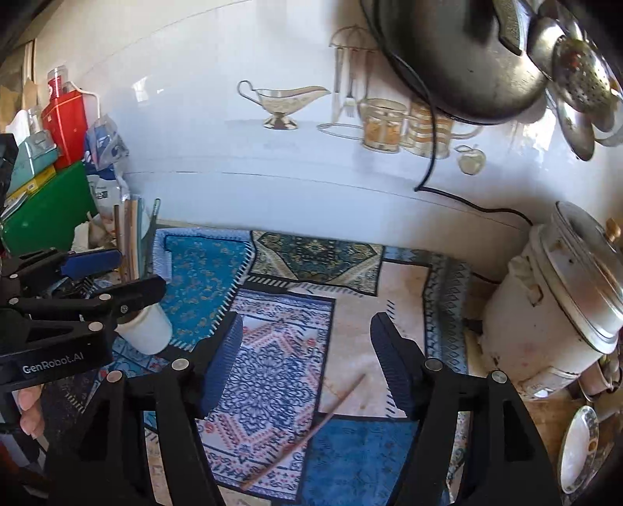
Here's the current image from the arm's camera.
Query: Report the depth value at the point at (432, 114). Use a full sentence.
Result: The point at (432, 114) lies at roughly 19.7 cm from the camera.
Query: Along the viewing direction, how far away is the point at (127, 101)? Use a full sentence.
Result: The estimated depth of the point at (127, 101) from the camera is 30.3 cm.
Query: Need depth of the point at (210, 256) from the camera. Use a full sentence.
Result: From the lens, the point at (210, 256) is about 48.1 cm away.
Query: How much deeper does the point at (310, 245) sit in the image than the point at (210, 331)? Use a full sentence.
Result: The point at (310, 245) sits deeper in the scene than the point at (210, 331), by 7.0 cm.
Query: Who is nearer to the camera, the point at (315, 276) or the point at (496, 338)? Use a full sentence.
Result: Between the point at (315, 276) and the point at (496, 338), the one closer to the camera is the point at (496, 338).
Query: Quick check: how far is the point at (496, 338) from the point at (210, 331)? Use a full sentence.
Result: As the crow flies, the point at (496, 338) to the point at (210, 331) is 46.4 cm.
